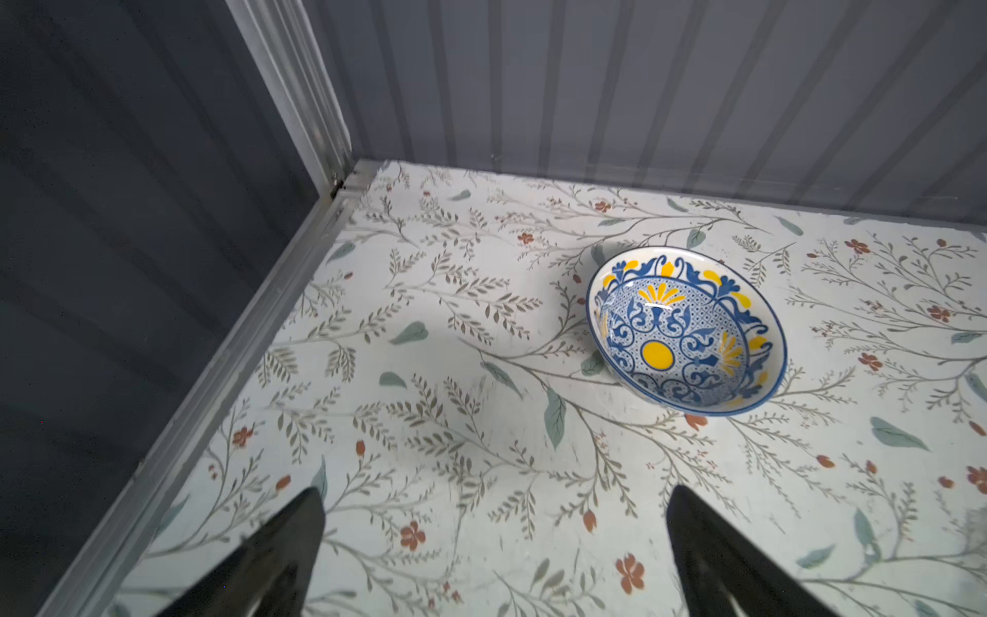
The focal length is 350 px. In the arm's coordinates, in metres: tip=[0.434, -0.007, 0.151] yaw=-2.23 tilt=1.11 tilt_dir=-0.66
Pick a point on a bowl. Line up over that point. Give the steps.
Bowl: at (683, 324)
Spot straight below the gripper: (495, 546)
Offset right in the picture ≈ 0.150 m
Offset up in the picture ≈ 0.135 m
Picture right, in the arm's axes = (cos(yaw), sin(yaw)) = (cos(-2.23), sin(-2.23)) = (-0.612, -0.790)
Picture up, in the arm's axes = (-sin(yaw), cos(yaw)) = (0.790, -0.612)
Move = offset right · picture right + offset up · picture up = 0.150 · (-0.612, -0.790) + 0.135 · (0.790, -0.612) = (0.015, -0.201) m
Goal = tip + move = (0.434, -0.007) + (0.015, -0.201) = (0.449, -0.208) m
Distance to move = √(0.015² + (-0.201)²) = 0.202 m
Lined up before the move (within 0.02 m)? 0.202 ≥ 0.02, so no
